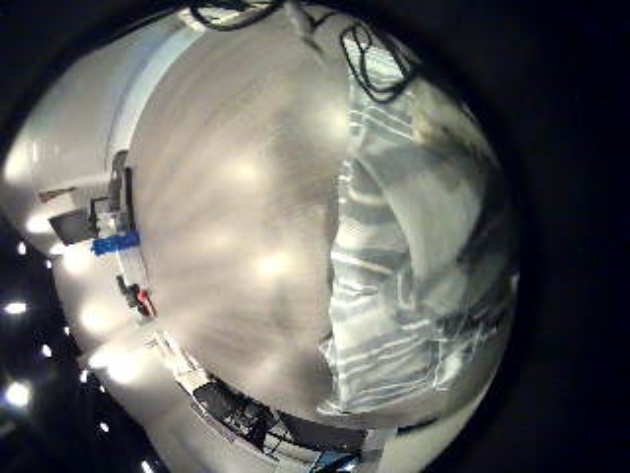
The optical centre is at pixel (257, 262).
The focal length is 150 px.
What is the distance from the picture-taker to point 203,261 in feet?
0.866

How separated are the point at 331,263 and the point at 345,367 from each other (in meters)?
0.104

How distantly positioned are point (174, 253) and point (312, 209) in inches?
13.11

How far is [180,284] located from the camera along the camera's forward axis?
0.367 meters

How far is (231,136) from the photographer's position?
0.158m

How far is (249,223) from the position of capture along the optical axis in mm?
180

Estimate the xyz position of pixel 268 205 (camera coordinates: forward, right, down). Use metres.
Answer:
(0.157, 0.013, -0.063)

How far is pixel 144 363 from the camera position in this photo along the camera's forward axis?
2.888 meters

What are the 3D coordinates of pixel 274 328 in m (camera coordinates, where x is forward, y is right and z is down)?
(0.202, 0.026, 0.096)

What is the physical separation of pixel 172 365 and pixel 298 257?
10.173 feet

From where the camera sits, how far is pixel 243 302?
22.8 centimetres

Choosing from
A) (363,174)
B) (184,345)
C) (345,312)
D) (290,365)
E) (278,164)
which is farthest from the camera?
(184,345)

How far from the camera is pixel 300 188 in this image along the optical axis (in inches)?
5.19

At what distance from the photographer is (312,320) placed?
0.162m

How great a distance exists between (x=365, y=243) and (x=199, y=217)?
0.238 meters

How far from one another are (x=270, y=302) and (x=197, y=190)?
214 mm

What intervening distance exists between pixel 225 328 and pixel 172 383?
4836mm

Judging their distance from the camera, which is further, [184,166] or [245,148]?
[184,166]

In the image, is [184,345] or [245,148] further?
[184,345]

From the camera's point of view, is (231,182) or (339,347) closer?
(339,347)

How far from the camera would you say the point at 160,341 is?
252.9cm

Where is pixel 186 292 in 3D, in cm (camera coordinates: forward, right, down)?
(35.6, -18.3, 7.9)

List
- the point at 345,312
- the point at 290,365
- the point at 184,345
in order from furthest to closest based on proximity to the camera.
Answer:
the point at 184,345, the point at 290,365, the point at 345,312
